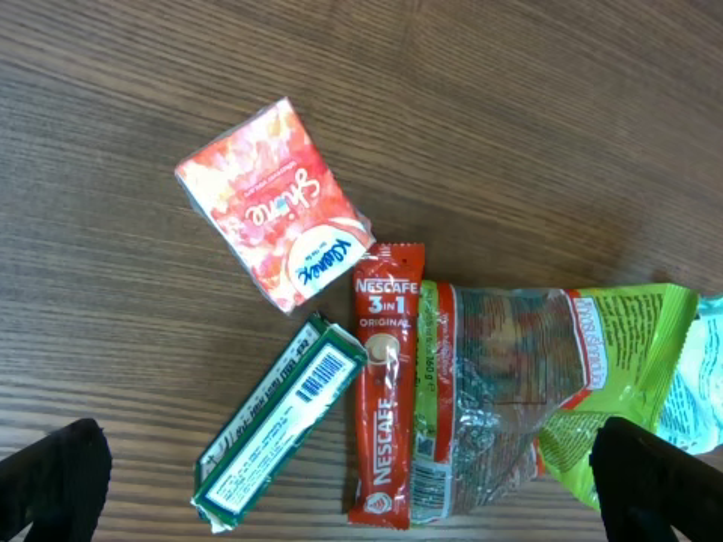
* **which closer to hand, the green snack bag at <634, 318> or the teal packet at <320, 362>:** The teal packet
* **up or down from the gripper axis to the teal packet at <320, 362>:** Down
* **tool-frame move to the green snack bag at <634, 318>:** Right: 5.9 inches / down: 2.5 inches / forward: 6.0 inches
